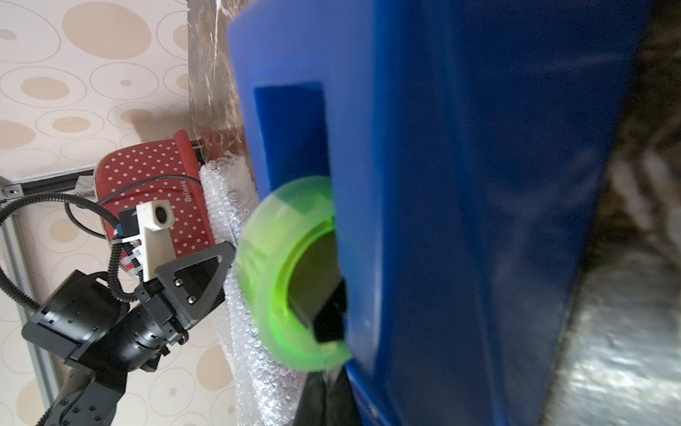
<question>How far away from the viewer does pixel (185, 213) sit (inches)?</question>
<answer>21.4 in</answer>
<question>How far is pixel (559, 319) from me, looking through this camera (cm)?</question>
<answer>8.6 cm</answer>
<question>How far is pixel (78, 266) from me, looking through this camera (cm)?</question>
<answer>69.2 cm</answer>
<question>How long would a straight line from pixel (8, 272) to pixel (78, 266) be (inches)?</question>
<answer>4.7 in</answer>
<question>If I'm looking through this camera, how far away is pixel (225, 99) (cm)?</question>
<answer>33.2 cm</answer>
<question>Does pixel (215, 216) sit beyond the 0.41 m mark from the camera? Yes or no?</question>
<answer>no</answer>
